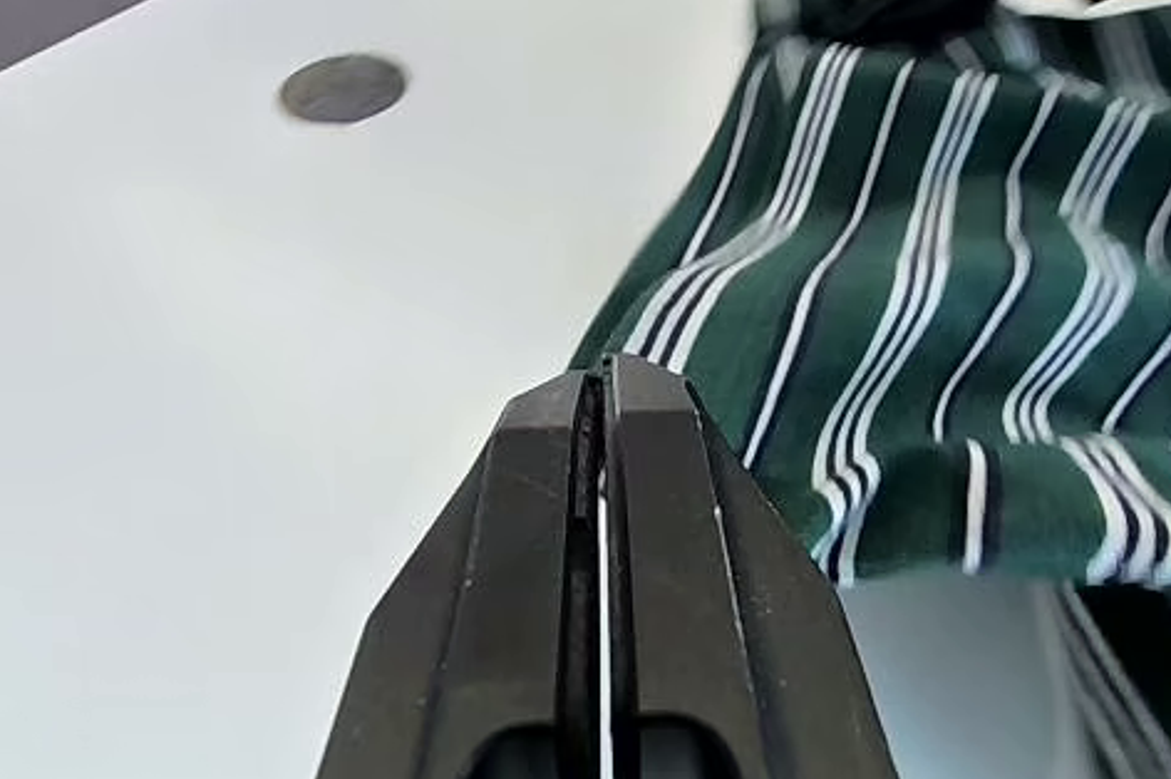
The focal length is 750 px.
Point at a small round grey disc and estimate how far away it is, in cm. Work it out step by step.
Position in the image: (346, 88)
Edge pixels: (279, 89), (405, 89)
Apparent span = 405 − 279 = 126 px
Actual span ≈ 6.4 cm
Depth = focal length × actual span ÷ apparent span = 750 × 6.4 ÷ 126 = 38.1 cm
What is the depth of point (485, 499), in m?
0.069
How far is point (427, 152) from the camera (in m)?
0.341
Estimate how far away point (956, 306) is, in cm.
18.6
